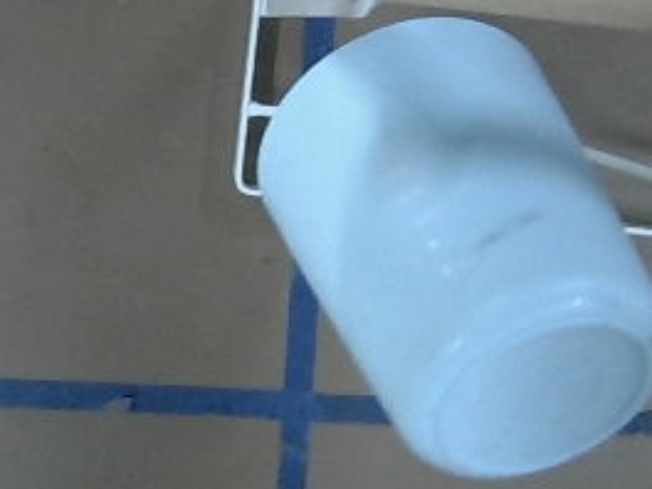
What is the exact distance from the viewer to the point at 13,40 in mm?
357

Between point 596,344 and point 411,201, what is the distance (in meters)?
0.04

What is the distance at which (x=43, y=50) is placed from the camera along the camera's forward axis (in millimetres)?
359

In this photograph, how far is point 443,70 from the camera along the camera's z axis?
0.849 feet

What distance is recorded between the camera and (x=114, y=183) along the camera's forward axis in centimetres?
37.2

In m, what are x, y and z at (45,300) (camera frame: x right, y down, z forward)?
(-0.093, 0.019, 0.376)

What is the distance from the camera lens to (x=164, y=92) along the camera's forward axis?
368mm

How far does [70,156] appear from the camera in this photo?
0.37 metres

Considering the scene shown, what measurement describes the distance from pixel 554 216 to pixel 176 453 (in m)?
0.20

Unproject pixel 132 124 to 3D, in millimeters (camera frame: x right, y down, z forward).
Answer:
(-63, -39, 369)

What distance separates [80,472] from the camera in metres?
0.39

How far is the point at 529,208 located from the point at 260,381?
17.6 cm

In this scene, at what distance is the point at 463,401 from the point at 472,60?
77 mm

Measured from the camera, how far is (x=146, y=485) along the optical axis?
393 millimetres

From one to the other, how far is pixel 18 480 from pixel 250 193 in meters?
0.13

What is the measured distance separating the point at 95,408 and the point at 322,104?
16.6cm

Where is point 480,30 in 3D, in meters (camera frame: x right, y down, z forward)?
(0.035, -0.050, 0.270)

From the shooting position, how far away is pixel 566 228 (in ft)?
0.77
